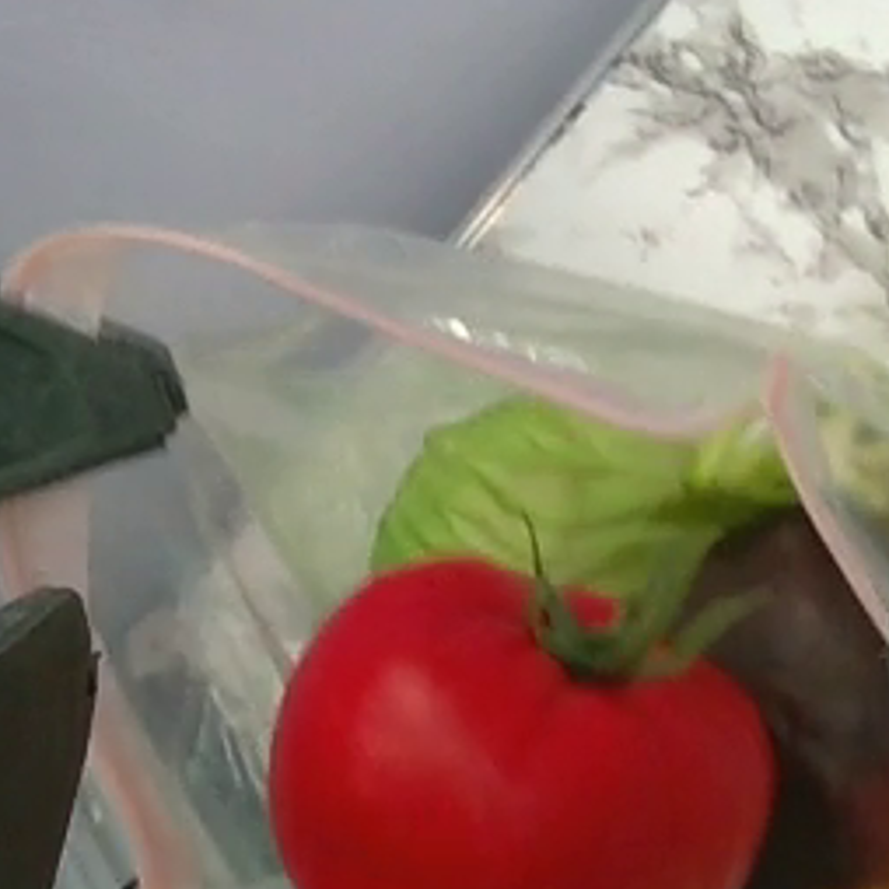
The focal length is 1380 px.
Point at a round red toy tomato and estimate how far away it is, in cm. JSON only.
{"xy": [516, 796], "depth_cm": 19.9}
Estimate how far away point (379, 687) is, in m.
0.209
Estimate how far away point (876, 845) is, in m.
0.246
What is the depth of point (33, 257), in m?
0.213
